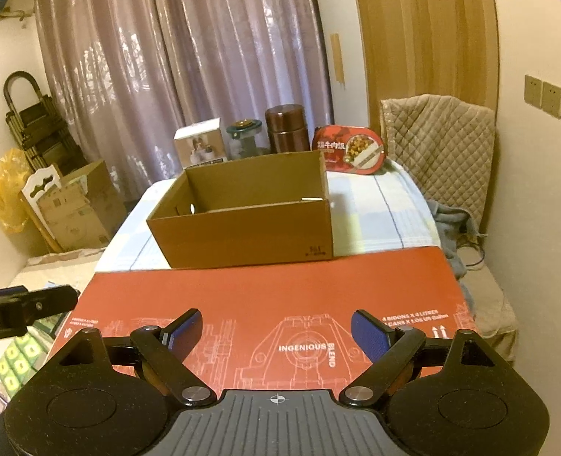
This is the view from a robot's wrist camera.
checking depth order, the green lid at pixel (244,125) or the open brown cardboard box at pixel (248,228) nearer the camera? The open brown cardboard box
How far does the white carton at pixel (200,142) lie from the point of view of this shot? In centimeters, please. 71.0 cm
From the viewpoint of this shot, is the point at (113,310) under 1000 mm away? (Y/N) Y
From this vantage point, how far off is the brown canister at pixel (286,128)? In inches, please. 27.7 in
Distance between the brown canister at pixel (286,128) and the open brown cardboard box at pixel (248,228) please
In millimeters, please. 363 mm
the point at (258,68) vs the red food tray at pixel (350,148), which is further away The point at (258,68)
